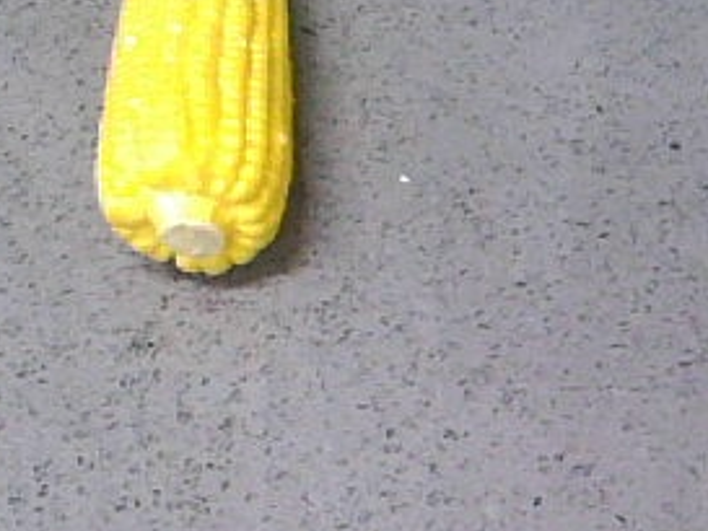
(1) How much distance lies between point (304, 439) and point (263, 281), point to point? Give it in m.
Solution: 0.054 m
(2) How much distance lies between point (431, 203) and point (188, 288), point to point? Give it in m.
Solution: 0.075 m
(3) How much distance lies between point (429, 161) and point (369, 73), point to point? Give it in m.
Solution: 0.044 m
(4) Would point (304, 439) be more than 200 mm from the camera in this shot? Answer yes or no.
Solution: yes
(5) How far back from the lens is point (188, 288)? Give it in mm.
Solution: 358 mm
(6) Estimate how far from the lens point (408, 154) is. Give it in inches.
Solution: 15.3 in
